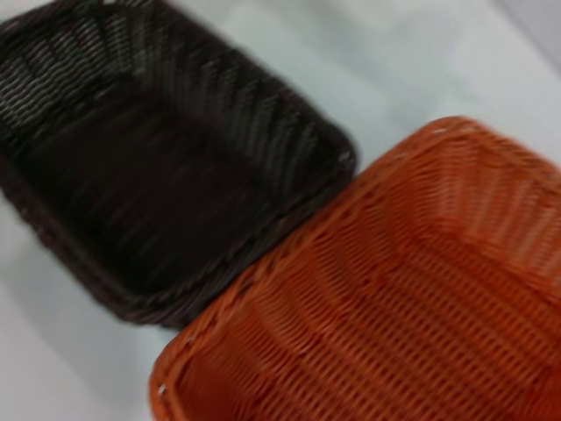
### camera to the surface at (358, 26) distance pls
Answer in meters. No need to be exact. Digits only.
0.55

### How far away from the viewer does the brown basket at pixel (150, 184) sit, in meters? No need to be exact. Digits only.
0.46

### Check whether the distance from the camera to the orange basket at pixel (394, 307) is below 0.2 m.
nope

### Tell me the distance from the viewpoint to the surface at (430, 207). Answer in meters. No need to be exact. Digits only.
0.41

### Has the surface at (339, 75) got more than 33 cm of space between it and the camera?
yep

